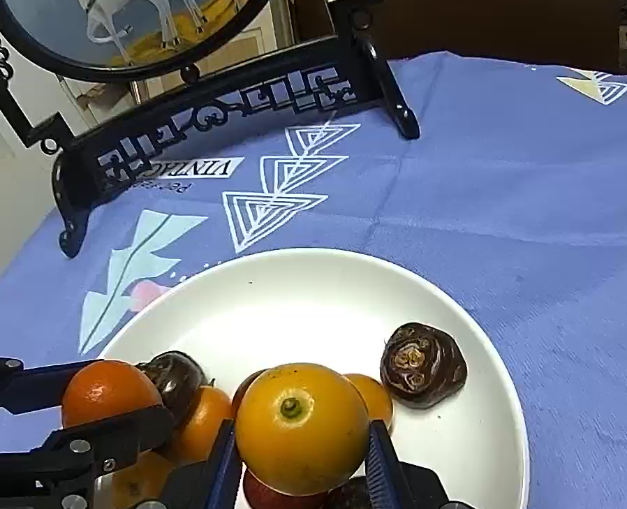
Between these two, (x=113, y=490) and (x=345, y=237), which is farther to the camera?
(x=345, y=237)

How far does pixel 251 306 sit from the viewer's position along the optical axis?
0.883 feet

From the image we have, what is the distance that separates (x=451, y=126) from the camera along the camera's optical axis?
0.39 meters

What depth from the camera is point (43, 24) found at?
0.32m

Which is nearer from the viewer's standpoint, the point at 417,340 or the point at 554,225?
the point at 417,340

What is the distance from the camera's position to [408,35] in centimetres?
96.0

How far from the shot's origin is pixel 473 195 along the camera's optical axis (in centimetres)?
31.4

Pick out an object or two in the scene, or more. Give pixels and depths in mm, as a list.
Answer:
- yellow-orange fruit (302,427): 92 mm

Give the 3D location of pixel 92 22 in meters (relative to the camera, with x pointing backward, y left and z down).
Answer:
(-0.337, 0.209, -0.236)

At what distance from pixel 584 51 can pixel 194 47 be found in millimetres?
896

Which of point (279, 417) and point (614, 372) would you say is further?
point (614, 372)

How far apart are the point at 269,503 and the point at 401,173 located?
0.913ft

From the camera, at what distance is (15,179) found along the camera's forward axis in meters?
1.09

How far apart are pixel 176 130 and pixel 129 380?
344mm

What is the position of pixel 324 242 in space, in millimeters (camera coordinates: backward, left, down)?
(-318, -8, -9)

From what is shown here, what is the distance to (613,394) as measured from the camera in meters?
0.18

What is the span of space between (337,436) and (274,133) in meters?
0.42

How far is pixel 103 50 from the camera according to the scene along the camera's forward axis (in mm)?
359
